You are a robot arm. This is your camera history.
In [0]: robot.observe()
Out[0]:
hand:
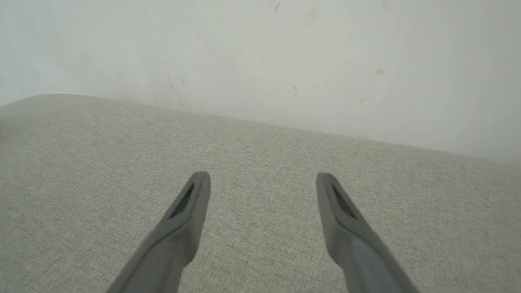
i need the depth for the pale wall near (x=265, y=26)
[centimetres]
It's roughly 42.4 cm from the lens.
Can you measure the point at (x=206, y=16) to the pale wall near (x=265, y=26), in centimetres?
About 10.8 cm, straight-line.
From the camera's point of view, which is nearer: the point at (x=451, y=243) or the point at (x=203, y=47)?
The point at (x=451, y=243), it seems.
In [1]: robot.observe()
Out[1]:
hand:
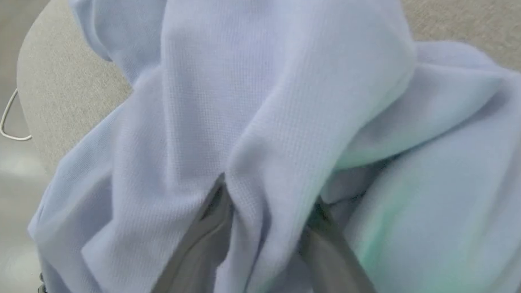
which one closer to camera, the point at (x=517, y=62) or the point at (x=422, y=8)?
The point at (x=517, y=62) sits closer.
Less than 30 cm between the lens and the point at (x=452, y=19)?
Yep
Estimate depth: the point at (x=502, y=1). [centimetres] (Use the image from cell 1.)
Close to 13.4 cm.
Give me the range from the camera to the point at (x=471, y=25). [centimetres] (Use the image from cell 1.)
Looks like 13.2 cm.
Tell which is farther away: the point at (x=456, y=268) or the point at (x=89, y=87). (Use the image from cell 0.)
The point at (x=89, y=87), by depth.
